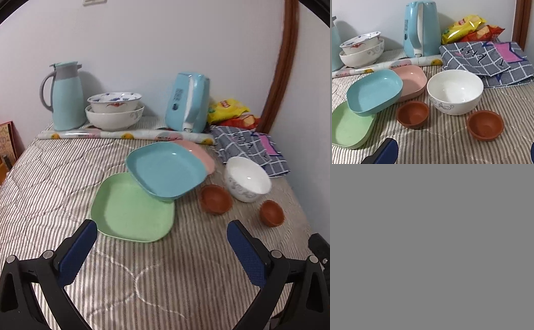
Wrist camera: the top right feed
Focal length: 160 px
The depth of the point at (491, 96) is 0.38 meters.
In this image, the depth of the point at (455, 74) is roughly 0.39 meters.
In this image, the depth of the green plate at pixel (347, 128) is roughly 0.34 meters.
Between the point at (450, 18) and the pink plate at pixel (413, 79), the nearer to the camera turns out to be the pink plate at pixel (413, 79).
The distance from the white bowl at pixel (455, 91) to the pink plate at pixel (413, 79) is 0.15 meters.
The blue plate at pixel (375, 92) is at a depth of 0.39 meters.
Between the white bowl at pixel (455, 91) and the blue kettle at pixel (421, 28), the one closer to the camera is the white bowl.
